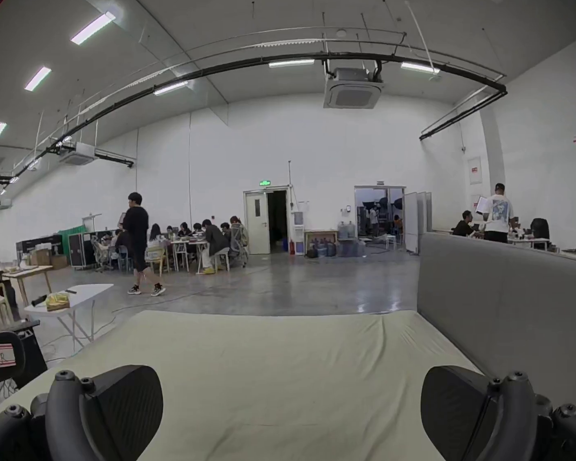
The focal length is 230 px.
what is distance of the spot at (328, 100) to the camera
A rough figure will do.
3.8 meters

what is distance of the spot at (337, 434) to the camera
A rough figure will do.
0.5 meters

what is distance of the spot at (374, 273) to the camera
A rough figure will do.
4.4 meters

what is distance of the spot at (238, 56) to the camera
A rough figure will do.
4.5 meters

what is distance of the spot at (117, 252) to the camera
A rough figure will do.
5.0 meters

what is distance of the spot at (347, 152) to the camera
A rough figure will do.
6.9 meters

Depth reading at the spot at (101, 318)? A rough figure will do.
2.3 meters

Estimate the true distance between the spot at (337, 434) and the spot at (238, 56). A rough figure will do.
6.5 meters

